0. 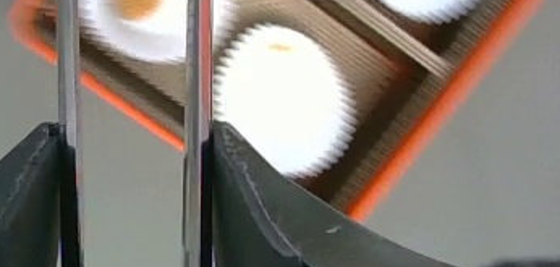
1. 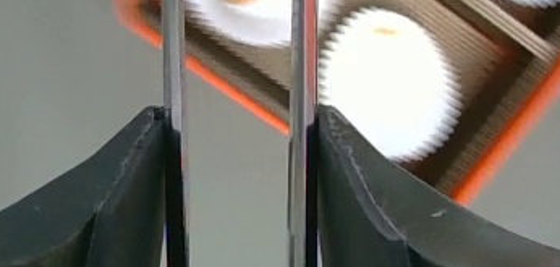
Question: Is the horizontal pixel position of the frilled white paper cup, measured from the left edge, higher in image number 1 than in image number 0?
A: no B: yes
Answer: B

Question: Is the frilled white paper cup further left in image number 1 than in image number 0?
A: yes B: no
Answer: B

